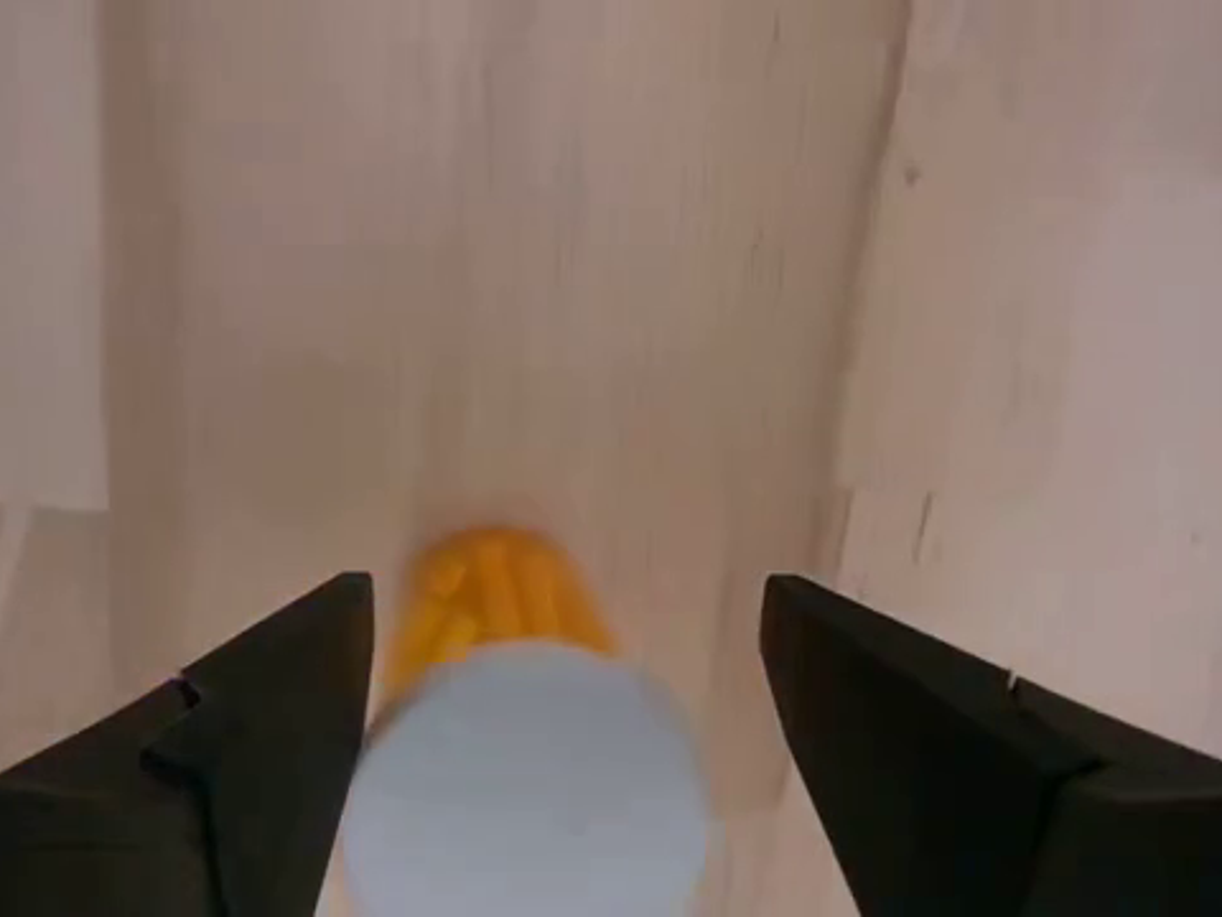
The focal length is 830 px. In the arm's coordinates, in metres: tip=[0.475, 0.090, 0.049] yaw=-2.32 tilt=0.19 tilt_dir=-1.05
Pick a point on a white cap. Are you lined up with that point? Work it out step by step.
White cap: at (533, 762)
Going straight down, the gripper lands at: (580, 602)
Offset right in the image ≈ -0.009 m
Offset up in the image ≈ -0.010 m
Image right, in the arm's axes = (cos(yaw), sin(yaw)) = (cos(-2.32), sin(-2.32)) = (-0.681, -0.732)
Image up, in the arm's axes = (-sin(yaw), cos(yaw)) = (0.732, -0.681)
Move = offset right × image right + offset up × image up = -0.009 × (-0.681, -0.732) + (-0.010) × (0.732, -0.681) = (-0.001, 0.013) m
Target = tip + move = (0.475, 0.090) + (-0.001, 0.013) = (0.474, 0.103) m
Distance to move = √((-0.001)² + 0.013²) = 0.013 m
Lined up (within 0.02 m)? 0.013 < 0.02, so yes
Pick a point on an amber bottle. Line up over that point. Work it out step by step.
Amber bottle: at (505, 592)
Going straight down, the gripper lands at: (580, 602)
Offset right in the image ≈ -0.009 m
Offset up in the image ≈ -0.006 m
Image right, in the arm's axes = (cos(yaw), sin(yaw)) = (cos(-2.32), sin(-2.32)) = (-0.681, -0.732)
Image up, in the arm's axes = (-sin(yaw), cos(yaw)) = (0.732, -0.681)
Move = offset right × image right + offset up × image up = -0.009 × (-0.681, -0.732) + (-0.006) × (0.732, -0.681) = (0.002, 0.011) m
Target = tip + move = (0.475, 0.090) + (0.002, 0.011) = (0.477, 0.101) m
Distance to move = √(0.002² + 0.011²) = 0.011 m
Lined up before moving (within 0.02 m)? 0.011 < 0.02, so yes
